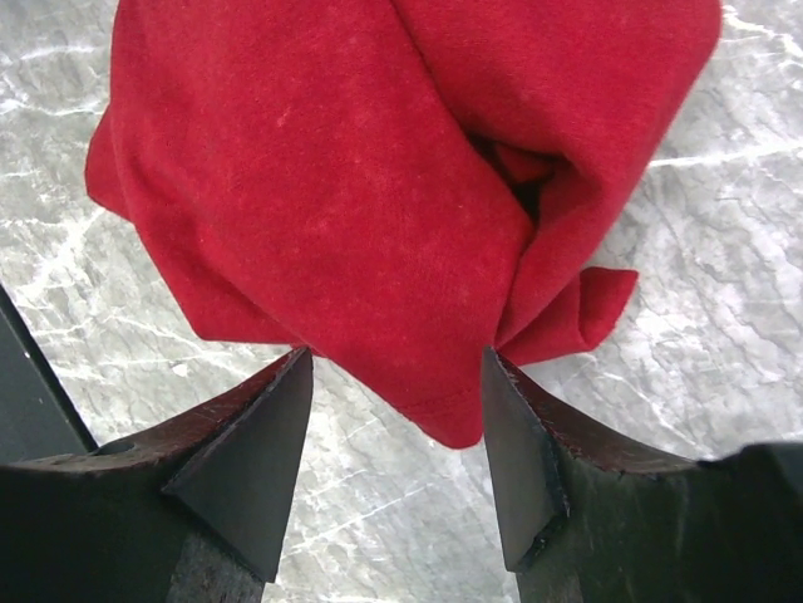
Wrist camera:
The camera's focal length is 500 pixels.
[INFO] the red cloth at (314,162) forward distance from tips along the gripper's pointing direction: 4 cm
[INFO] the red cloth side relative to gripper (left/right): left
